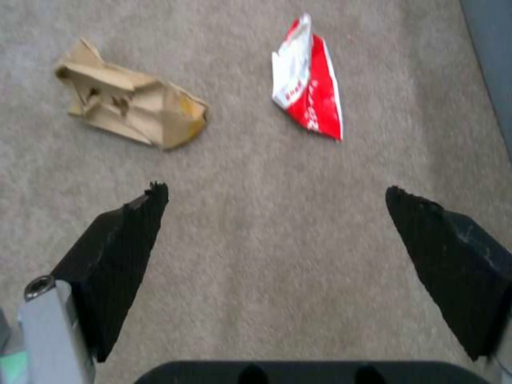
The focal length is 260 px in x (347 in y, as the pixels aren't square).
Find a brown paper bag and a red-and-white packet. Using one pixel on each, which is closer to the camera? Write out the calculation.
Brown paper bag: at (132, 104), depth ≈ 31.4 cm
Red-and-white packet: at (304, 91), depth ≈ 35.0 cm
Comparison: 31.4 < 35.0
Closer to the camera: brown paper bag
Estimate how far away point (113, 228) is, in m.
0.084
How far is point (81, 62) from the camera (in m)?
0.318
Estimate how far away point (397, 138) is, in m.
0.383
